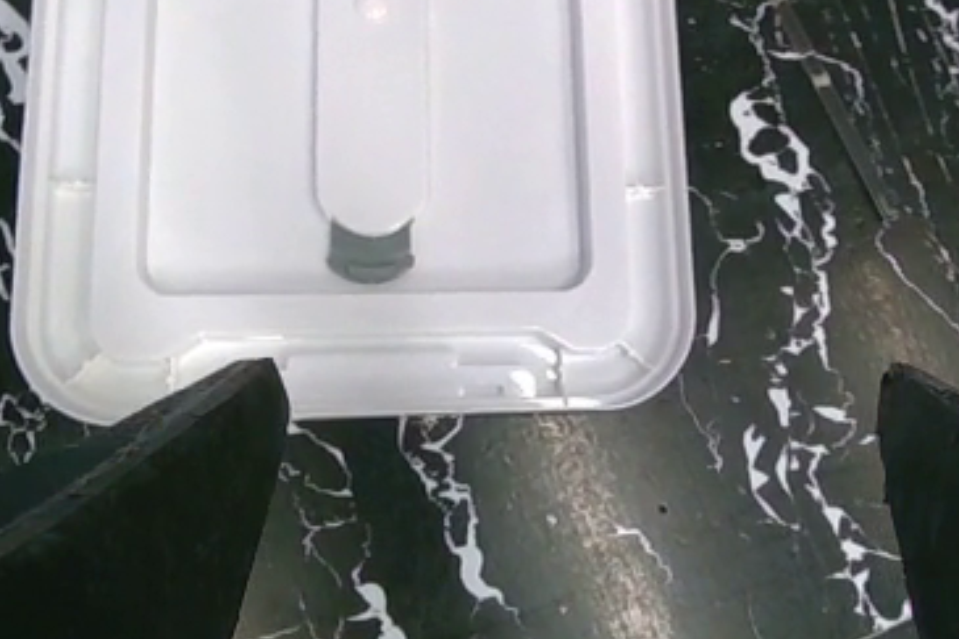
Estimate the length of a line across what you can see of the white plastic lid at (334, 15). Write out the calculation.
Actual size ~ 21.9 cm
Edges: (35, 15), (673, 15)
Apparent size = 673 - 35 = 638 px
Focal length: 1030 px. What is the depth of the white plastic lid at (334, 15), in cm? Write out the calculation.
Depth = focal length * actual size / apparent size = 1030 * 21.9 / 638 = 35.4 cm
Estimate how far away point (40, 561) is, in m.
0.08
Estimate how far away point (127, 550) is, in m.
0.10
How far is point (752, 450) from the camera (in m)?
0.37
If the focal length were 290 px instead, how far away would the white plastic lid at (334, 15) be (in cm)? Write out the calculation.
Depth = focal length * actual size / apparent size = 290 * 21.9 / 638 = 10.0 cm
